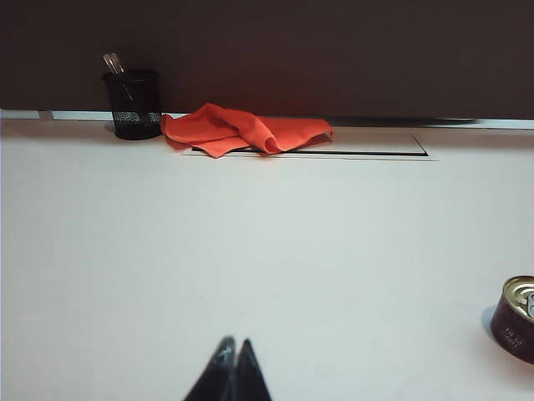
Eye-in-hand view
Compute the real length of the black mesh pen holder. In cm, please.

12.3

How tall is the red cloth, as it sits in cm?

3.7

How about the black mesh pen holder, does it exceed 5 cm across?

yes

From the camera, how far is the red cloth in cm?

66.6

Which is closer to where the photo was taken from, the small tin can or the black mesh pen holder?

small tin can

